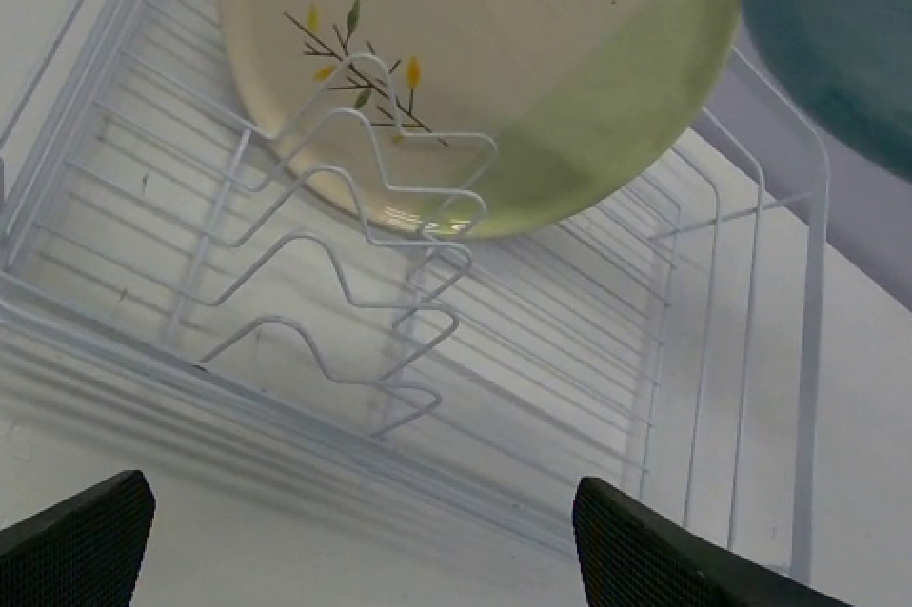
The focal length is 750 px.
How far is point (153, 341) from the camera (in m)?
0.32
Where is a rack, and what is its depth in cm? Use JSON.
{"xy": [476, 375], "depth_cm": 42.1}
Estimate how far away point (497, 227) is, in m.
0.38
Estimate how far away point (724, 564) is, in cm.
9.8
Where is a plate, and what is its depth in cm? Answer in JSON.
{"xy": [574, 50], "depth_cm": 31.2}
